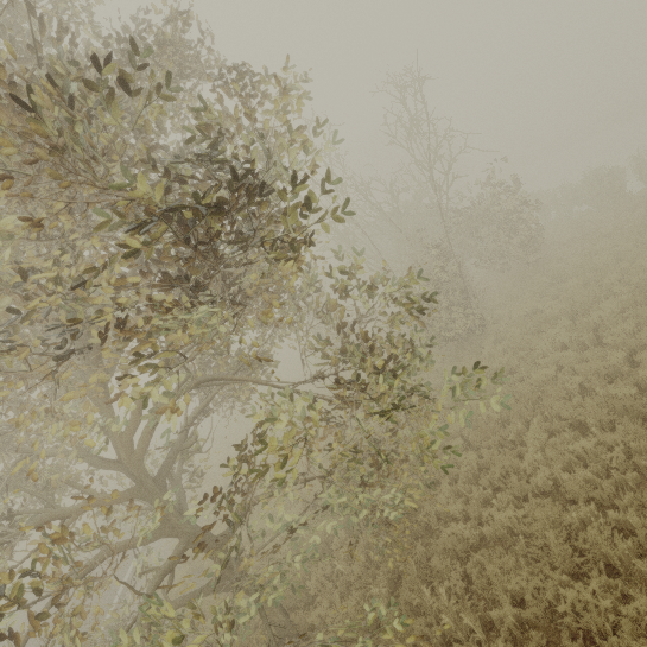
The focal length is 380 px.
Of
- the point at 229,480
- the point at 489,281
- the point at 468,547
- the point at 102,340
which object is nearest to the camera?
the point at 102,340

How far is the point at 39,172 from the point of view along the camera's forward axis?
383 cm

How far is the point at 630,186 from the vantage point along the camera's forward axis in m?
21.5

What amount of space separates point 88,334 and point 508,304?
15053mm

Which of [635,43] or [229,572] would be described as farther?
[635,43]

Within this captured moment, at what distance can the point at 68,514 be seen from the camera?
20.4 ft

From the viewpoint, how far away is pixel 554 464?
296 inches

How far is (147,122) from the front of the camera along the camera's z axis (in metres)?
4.17

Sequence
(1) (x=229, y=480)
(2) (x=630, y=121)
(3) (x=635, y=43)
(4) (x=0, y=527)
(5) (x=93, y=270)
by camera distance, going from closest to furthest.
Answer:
(5) (x=93, y=270), (4) (x=0, y=527), (1) (x=229, y=480), (2) (x=630, y=121), (3) (x=635, y=43)

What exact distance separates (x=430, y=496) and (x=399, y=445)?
1367 mm

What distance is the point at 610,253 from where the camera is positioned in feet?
46.1

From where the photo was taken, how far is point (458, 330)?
1318 cm

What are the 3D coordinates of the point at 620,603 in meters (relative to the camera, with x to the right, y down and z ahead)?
(3.97, 3.72, 5.06)

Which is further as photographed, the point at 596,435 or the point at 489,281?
the point at 489,281

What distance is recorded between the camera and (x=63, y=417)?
23.5 feet

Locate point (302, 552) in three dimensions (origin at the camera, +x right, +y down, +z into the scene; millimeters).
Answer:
(-344, 3853, 6649)

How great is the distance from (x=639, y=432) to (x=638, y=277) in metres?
6.79

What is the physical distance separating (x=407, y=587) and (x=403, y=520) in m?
1.31

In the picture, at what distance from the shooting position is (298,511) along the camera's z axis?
11.3 meters

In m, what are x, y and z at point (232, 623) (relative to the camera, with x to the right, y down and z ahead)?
(-0.92, 3.06, 4.09)

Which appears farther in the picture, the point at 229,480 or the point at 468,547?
the point at 229,480
